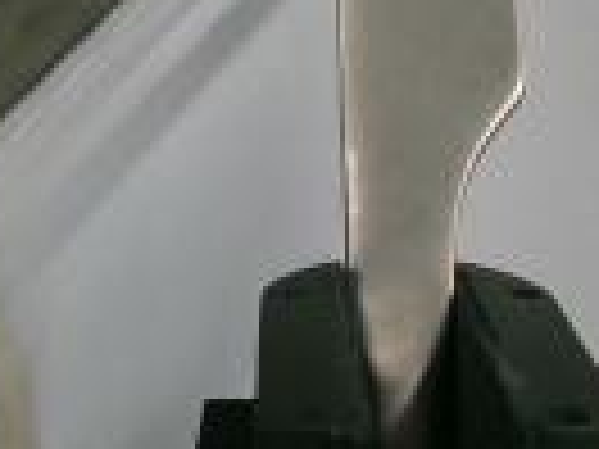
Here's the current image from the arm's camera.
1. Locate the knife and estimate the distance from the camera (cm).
<428, 83>, 10 cm
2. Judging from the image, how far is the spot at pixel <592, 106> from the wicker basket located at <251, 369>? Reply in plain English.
I can't spot any wicker basket.
